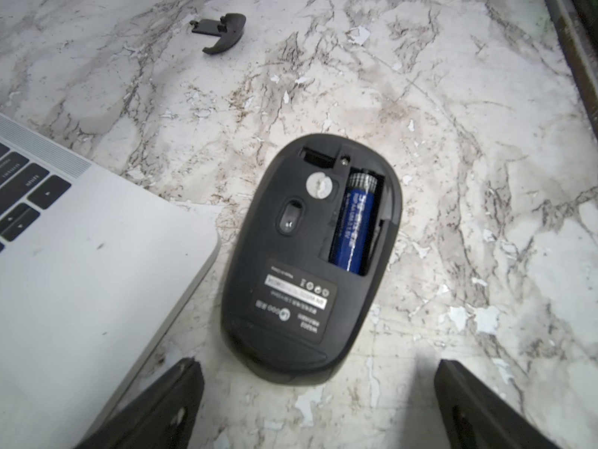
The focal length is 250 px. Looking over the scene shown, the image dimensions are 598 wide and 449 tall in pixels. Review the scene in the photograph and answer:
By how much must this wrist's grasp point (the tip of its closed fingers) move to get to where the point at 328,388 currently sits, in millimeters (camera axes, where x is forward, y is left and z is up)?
(3, -5, -8)

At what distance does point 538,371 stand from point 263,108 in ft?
0.64

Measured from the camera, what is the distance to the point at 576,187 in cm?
12.8

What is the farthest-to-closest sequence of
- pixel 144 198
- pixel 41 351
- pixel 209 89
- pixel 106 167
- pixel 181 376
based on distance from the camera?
pixel 209 89 > pixel 106 167 > pixel 144 198 > pixel 41 351 > pixel 181 376

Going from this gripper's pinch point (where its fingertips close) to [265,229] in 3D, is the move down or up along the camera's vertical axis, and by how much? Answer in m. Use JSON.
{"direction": "up", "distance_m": 0.050}

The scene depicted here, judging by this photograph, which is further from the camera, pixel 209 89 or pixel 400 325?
pixel 209 89

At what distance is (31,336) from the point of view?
111mm

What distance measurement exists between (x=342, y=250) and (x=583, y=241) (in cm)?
12.4

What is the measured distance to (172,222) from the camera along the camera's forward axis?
0.13m

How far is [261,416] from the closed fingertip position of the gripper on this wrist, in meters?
0.03

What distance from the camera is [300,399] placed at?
0.10 meters

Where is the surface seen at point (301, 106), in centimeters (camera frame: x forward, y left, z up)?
(17.4, -0.2, 7.5)

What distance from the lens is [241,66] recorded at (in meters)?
0.20

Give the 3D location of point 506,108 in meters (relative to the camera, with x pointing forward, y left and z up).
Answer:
(0.158, -0.137, 0.072)

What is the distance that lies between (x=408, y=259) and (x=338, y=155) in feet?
0.19

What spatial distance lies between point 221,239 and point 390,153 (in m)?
0.11

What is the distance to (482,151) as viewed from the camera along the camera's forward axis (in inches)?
5.66

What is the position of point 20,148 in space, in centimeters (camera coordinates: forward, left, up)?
(16.6, 16.7, 4.3)

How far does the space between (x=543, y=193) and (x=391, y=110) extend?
0.10m

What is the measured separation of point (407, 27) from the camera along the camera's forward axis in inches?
8.18

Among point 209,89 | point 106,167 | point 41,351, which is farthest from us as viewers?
point 209,89

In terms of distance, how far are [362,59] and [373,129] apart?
70 mm

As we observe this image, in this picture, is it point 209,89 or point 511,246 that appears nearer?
point 511,246

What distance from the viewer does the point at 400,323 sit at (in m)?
0.11

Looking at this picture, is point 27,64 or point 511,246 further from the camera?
point 27,64

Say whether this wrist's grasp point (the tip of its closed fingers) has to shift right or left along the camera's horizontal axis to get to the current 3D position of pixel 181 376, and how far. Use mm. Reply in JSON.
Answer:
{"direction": "left", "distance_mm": 47}

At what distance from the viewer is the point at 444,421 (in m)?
0.08
